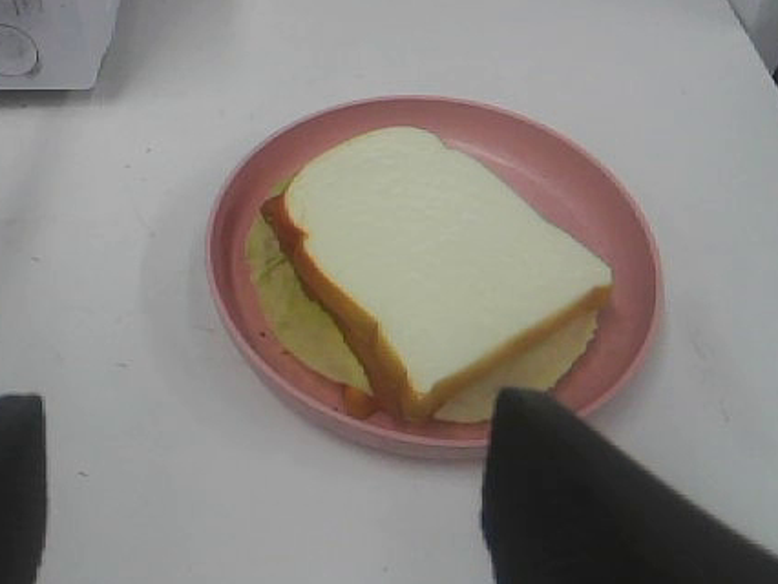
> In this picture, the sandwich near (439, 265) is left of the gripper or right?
right
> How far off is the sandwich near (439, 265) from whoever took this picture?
39 cm
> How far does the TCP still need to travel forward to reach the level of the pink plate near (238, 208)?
32 cm
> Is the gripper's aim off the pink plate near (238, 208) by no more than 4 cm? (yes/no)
no
